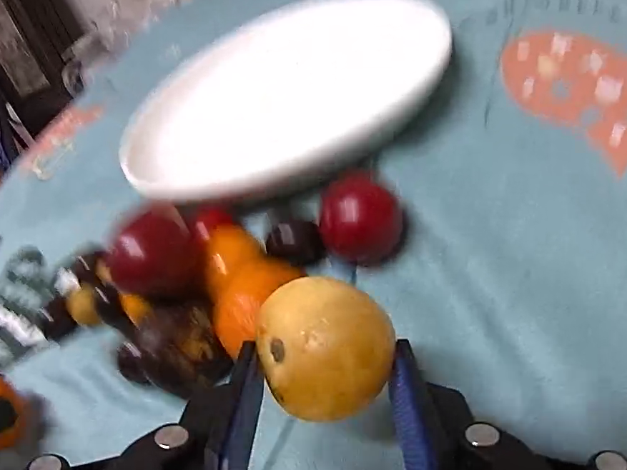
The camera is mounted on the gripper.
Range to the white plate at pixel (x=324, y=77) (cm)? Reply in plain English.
From where the picture was taken, the white plate at pixel (x=324, y=77) is about 32 centimeters away.

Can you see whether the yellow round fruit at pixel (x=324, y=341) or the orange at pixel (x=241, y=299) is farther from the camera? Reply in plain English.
Between the orange at pixel (x=241, y=299) and the yellow round fruit at pixel (x=324, y=341), the one that lies farther from the camera is the orange.

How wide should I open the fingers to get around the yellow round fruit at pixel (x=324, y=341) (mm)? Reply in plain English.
In reality, the yellow round fruit at pixel (x=324, y=341) is 34 millimeters wide.

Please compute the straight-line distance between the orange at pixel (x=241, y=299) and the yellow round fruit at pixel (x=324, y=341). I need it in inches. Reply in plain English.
The vector from the orange at pixel (x=241, y=299) to the yellow round fruit at pixel (x=324, y=341) has a length of 3 inches.

